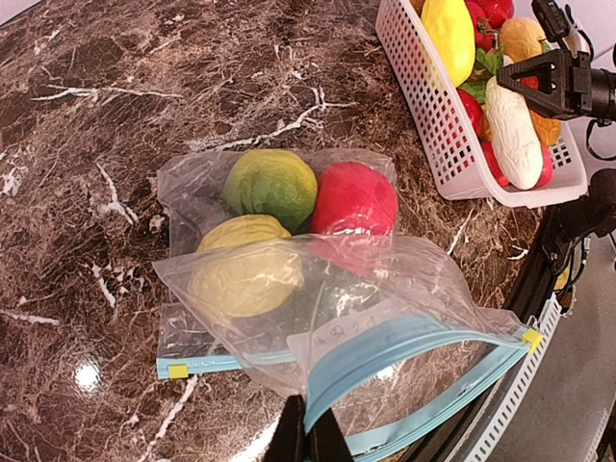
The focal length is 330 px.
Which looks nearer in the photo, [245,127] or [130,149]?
[130,149]

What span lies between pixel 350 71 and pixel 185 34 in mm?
204

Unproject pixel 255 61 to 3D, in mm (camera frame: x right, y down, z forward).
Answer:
(-50, -192, 335)

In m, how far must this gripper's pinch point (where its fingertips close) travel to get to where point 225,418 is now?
0.191

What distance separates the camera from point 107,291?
0.238m

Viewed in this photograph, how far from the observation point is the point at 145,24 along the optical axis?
0.306m

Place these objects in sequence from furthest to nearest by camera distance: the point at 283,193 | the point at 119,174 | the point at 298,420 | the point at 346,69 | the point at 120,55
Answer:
the point at 346,69
the point at 120,55
the point at 119,174
the point at 283,193
the point at 298,420

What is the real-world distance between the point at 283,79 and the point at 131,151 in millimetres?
180

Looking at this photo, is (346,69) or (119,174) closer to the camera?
(119,174)

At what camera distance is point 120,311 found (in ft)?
0.779

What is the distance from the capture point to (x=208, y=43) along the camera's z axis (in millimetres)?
323

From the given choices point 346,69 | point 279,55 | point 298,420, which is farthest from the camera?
point 346,69

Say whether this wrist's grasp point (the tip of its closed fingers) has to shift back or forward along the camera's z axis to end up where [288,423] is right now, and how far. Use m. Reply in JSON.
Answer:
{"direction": "back", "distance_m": 0.019}

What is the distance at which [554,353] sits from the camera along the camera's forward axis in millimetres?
376

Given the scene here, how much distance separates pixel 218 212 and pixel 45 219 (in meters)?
0.161

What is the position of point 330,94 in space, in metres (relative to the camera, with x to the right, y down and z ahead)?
(0.035, -0.156, 0.352)

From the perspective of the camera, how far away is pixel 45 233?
0.229m

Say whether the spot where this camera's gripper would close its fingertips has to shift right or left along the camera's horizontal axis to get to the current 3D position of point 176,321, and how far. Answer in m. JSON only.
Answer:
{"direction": "left", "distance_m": 0.097}

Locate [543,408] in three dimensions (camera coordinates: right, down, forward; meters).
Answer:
(0.360, 0.261, 0.347)

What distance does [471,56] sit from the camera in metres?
0.284

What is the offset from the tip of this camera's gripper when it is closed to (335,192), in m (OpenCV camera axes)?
(0.024, -0.084, 0.150)

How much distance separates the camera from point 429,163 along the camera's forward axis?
37.2cm

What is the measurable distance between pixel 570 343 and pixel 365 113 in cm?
48.9

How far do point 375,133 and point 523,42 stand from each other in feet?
0.859

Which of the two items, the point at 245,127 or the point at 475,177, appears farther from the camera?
the point at 245,127

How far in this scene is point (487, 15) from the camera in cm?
34.3

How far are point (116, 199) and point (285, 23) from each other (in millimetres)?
296
